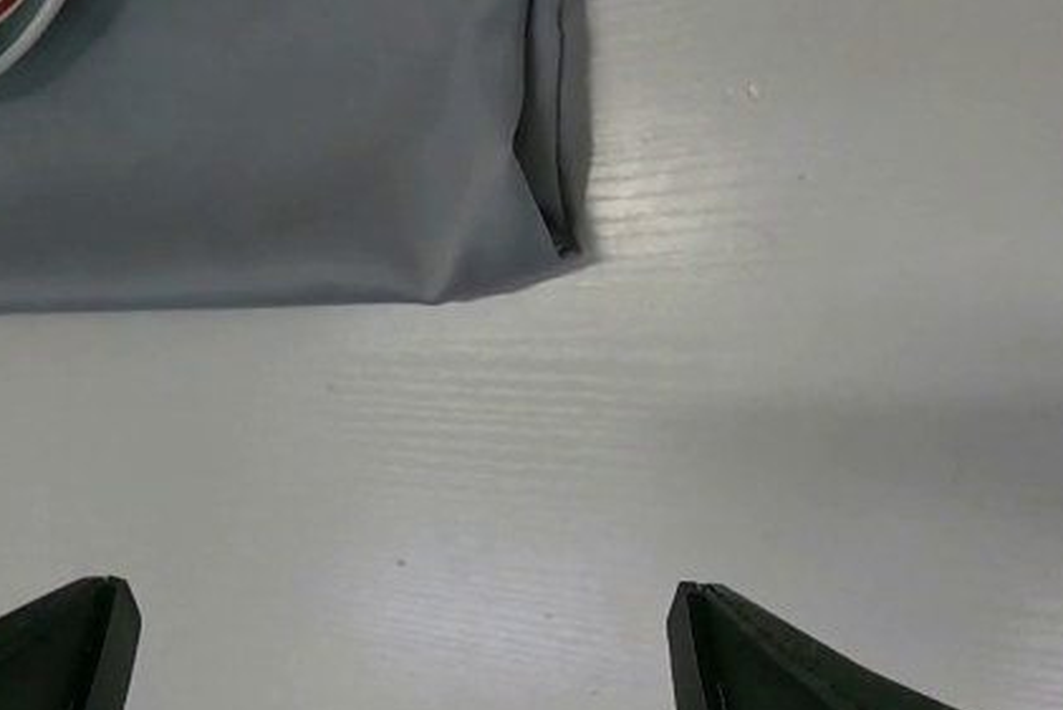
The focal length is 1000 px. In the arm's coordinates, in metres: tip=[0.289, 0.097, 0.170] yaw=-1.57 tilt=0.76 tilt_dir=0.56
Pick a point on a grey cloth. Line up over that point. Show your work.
Grey cloth: at (304, 89)
Where the gripper would land: (663, 425)
Error right in the picture ≈ -0.114 m
Error up in the picture ≈ 0.095 m
Picture right, in the arm's axes = (cos(yaw), sin(yaw)) = (cos(-1.57), sin(-1.57)) = (0.001, -1.000)
Picture up, in the arm's axes = (-sin(yaw), cos(yaw)) = (1.000, 0.001)
Move = error right · picture right + error up · picture up = -0.114 · (0.001, -1.000) + 0.095 · (1.000, 0.001) = (0.095, 0.114) m
Goal = tip + move = (0.289, 0.097) + (0.095, 0.114) = (0.384, 0.211) m
Distance to move = √(0.095² + 0.114²) = 0.148 m
Lined up before the move (within 0.02 m)? 0.148 ≥ 0.02, so no
